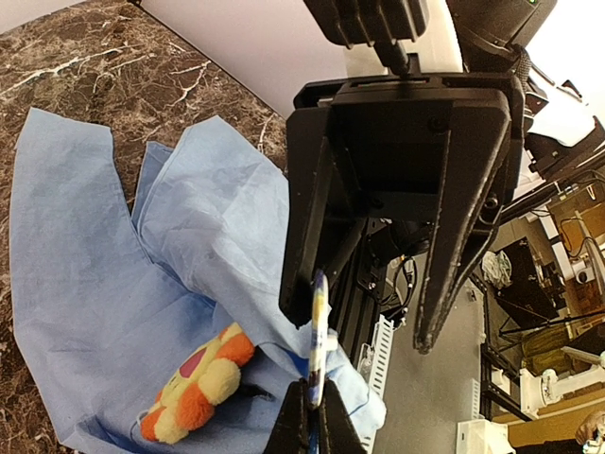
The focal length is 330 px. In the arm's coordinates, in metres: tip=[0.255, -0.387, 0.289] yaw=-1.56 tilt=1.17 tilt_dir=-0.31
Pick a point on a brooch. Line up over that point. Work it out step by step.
Brooch: pixel (199, 383)
Spot straight below the gripper: (268, 402)
Offset right in the picture ≈ -0.025 m
Offset up in the picture ≈ 0.004 m
Picture right, in the arm's axes = (cos(yaw), sin(yaw)) = (cos(-1.56), sin(-1.56)) = (0.011, -1.000)
Picture up, in the arm's axes = (-sin(yaw), cos(yaw)) = (1.000, 0.011)
Move = offset right × picture right + offset up × picture up = -0.025 × (0.011, -1.000) + 0.004 × (1.000, 0.011) = (0.004, 0.025) m
New position = tip + move = (0.255, -0.387) + (0.004, 0.025) = (0.259, -0.362) m
Length of the move = √(0.004² + 0.025²) = 0.025 m
Lined up before moving (within 0.02 m)? 0.025 ≥ 0.02, so no
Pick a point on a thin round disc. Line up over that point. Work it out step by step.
Thin round disc: pixel (319, 331)
Spot straight below the gripper: (268, 402)
Offset right in the picture ≈ -0.007 m (measured parallel to the ground, though from here the point appears right of the landing spot)
Offset up in the picture ≈ 0.017 m
Picture right, in the arm's axes = (cos(yaw), sin(yaw)) = (cos(-1.56), sin(-1.56)) = (0.011, -1.000)
Picture up, in the arm's axes = (-sin(yaw), cos(yaw)) = (1.000, 0.011)
Move = offset right × picture right + offset up × picture up = -0.007 × (0.011, -1.000) + 0.017 × (1.000, 0.011) = (0.017, 0.007) m
New position = tip + move = (0.255, -0.387) + (0.017, 0.007) = (0.272, -0.380) m
Length of the move = √(0.017² + 0.007²) = 0.018 m
Lined up before moving (within 0.02 m)? 0.018 < 0.02, so yes
